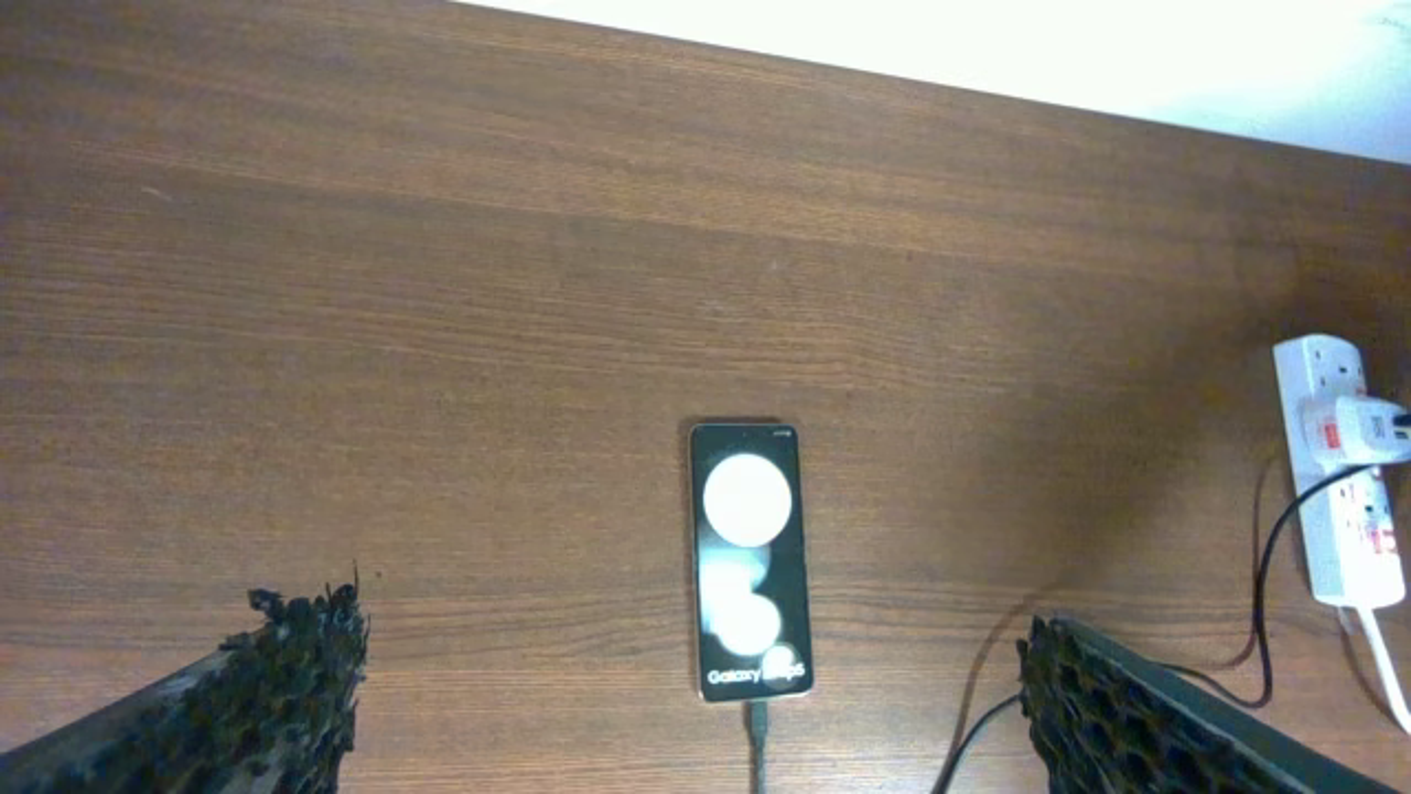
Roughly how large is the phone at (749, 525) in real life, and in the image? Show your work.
Actual size: about 16.5 cm
Edges: (746, 425), (756, 698)
Size in the image = sqrt((756 - 746)^2 + (698 - 425)^2) = 273 px
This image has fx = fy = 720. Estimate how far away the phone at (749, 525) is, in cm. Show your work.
Depth = focal length * actual size / size in the image = 720 * 16.5 / 273 = 43.5 cm
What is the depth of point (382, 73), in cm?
46.2
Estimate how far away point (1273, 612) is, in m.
0.528
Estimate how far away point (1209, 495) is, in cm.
53.8
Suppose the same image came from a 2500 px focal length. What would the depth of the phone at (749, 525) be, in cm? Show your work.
Depth = focal length * actual size / size in the image = 2500 * 16.5 / 273 = 151.1 cm
